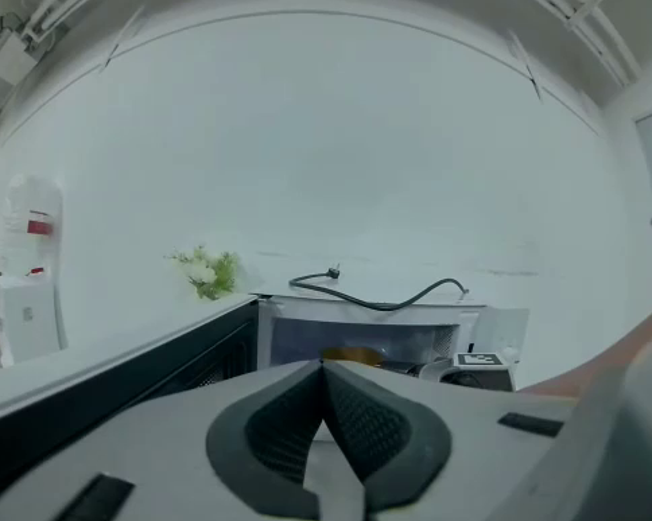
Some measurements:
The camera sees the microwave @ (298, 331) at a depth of 54 cm.
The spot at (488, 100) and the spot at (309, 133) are 84 cm apart.
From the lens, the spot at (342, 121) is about 60 cm away.
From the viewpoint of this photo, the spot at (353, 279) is 60 cm away.
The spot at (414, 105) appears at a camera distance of 61 cm.
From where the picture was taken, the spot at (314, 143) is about 60 cm away.
